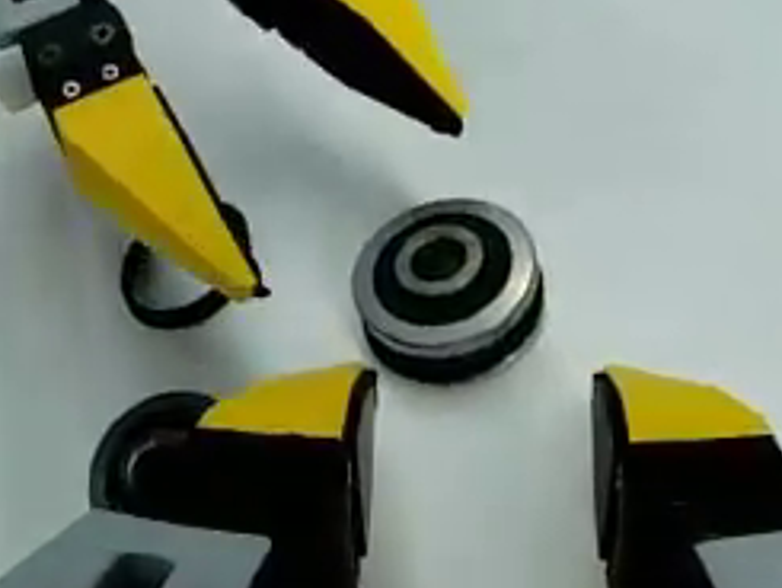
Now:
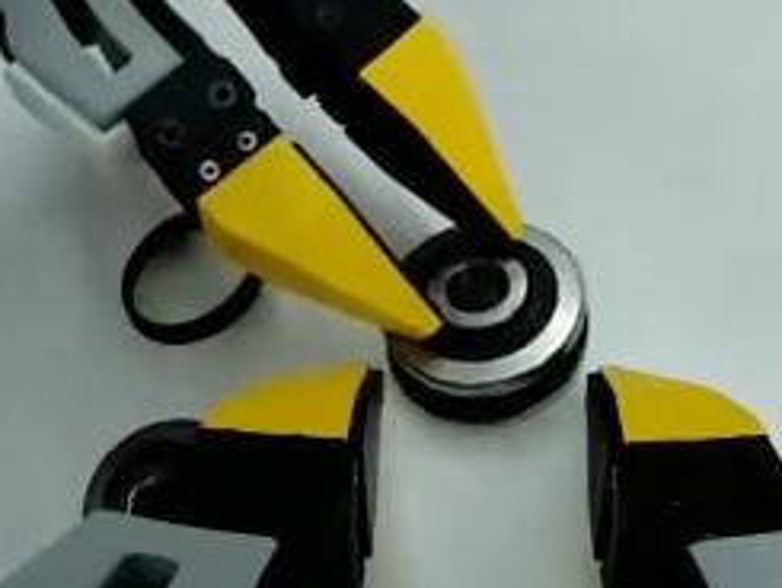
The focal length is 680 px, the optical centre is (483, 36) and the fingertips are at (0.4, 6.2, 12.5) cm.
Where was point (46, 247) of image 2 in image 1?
[50, 246]
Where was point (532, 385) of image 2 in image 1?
[493, 343]
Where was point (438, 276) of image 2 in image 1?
[403, 250]
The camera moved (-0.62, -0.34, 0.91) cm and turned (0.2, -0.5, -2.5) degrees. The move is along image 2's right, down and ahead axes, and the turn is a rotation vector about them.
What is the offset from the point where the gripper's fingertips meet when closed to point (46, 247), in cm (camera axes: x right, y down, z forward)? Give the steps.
Same point in image 1: (50, 246)
Lens distortion: too large to triangulate
Estimated depth ≈ 17.8 cm
Right of the camera ≈ -14.0 cm
Down from the camera ≈ 6.8 cm
From the fingertips = (right, down, depth) - fingertips = (-14.0, 6.8, 17.8) - (0.4, 6.2, 12.5) = (-14.4, 0.6, 5.3) cm
Would closing now pinch that exact spot? no
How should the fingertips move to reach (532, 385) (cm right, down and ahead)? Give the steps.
Same point in image 1: (493, 343)
Lens distortion: too large to triangulate
Estimated depth ≈ 11.6 cm
Right of the camera ≈ 0.9 cm
Down from the camera ≈ 6.6 cm
From the fingertips = (right, down, depth) - fingertips = (0.9, 6.6, 11.6) - (0.4, 6.2, 12.5) = (0.5, 0.4, -0.9) cm
Would closing now pinch that exact spot? yes
